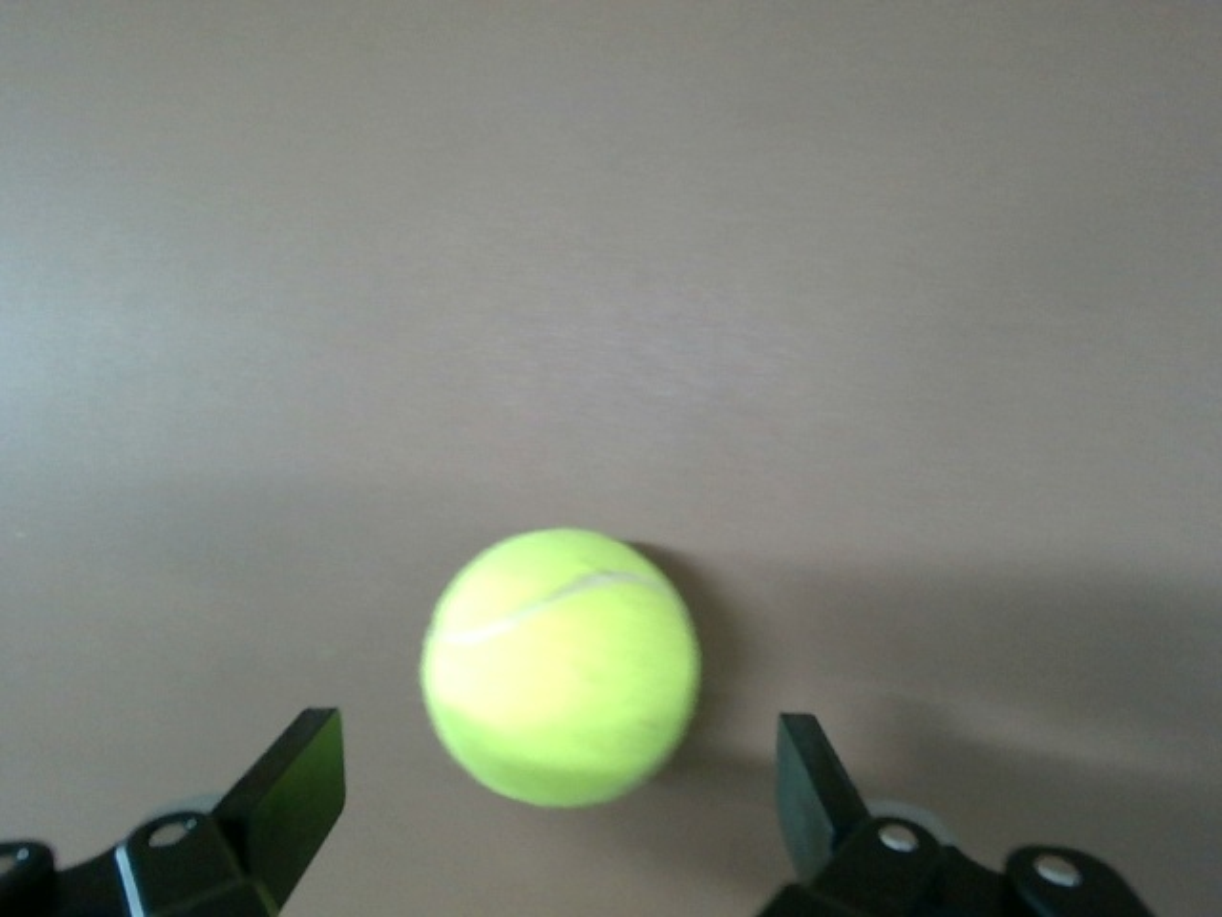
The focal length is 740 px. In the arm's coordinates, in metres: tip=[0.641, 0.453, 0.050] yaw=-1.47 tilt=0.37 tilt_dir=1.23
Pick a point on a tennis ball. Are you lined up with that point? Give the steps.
Tennis ball: at (562, 654)
Spot straight below the gripper: (566, 730)
Gap right in the image ≈ 0.002 m
Gap up in the image ≈ 0.018 m
Image right, in the arm's axes = (cos(yaw), sin(yaw)) = (cos(-1.47), sin(-1.47)) = (0.101, -0.995)
Image up, in the arm's axes = (-sin(yaw), cos(yaw)) = (0.995, 0.101)
Move = gap right * image right + gap up * image up = 0.002 * (0.101, -0.995) + 0.018 * (0.995, 0.101) = (0.018, 0.000) m
New position = tip + move = (0.641, 0.453) + (0.018, 0.000) = (0.659, 0.453) m
Length of the move = sqrt(0.018^2 + 0.000^2) = 0.018 m
Lined up (within 0.02 m)? 0.018 < 0.02, so yes
